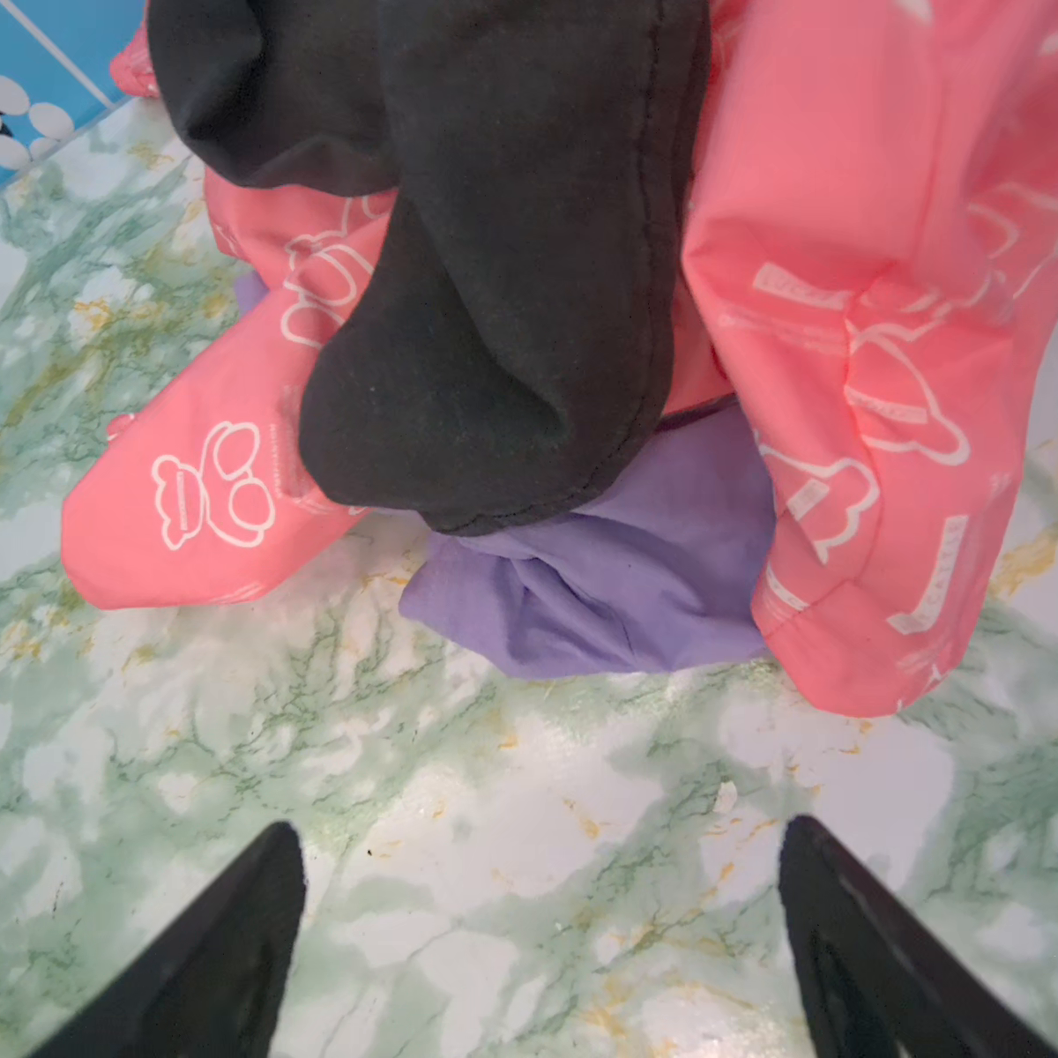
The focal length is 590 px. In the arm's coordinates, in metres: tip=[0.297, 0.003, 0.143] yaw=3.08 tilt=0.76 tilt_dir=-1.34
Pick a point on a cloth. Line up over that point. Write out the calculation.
Cloth: pixel (598, 585)
Where the gripper would land: (625, 748)
Gap right in the picture: about -0.005 m
Gap up in the picture: about 0.055 m
Picture right, in the arm's axes = (cos(yaw), sin(yaw)) = (cos(3.08), sin(3.08)) = (-0.998, 0.062)
Picture up, in the arm's axes = (-sin(yaw), cos(yaw)) = (-0.062, -0.998)
Move = gap right * picture right + gap up * picture up = -0.005 * (-0.998, 0.062) + 0.055 * (-0.062, -0.998) = (0.002, -0.055) m
New position = tip + move = (0.297, 0.003) + (0.002, -0.055) = (0.299, -0.052) m
Distance to move = sqrt(0.002^2 + (-0.055)^2) = 0.055 m
Already lined up (within 0.02 m)? 0.055 >= 0.02, so no
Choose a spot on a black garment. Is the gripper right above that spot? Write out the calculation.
Black garment: pixel (497, 276)
Where the gripper would land: (625, 748)
Gap right in the picture: about -0.016 m
Gap up in the picture: about 0.120 m
Picture right, in the arm's axes = (cos(yaw), sin(yaw)) = (cos(3.08), sin(3.08)) = (-0.998, 0.062)
Picture up, in the arm's axes = (-sin(yaw), cos(yaw)) = (-0.062, -0.998)
Move = gap right * picture right + gap up * picture up = -0.016 * (-0.998, 0.062) + 0.120 * (-0.062, -0.998) = (0.009, -0.121) m
New position = tip + move = (0.297, 0.003) + (0.009, -0.121) = (0.306, -0.118) m
Distance to move = sqrt(0.009^2 + (-0.121)^2) = 0.121 m
Lined up (within 0.02 m)? 0.121 >= 0.02, so no
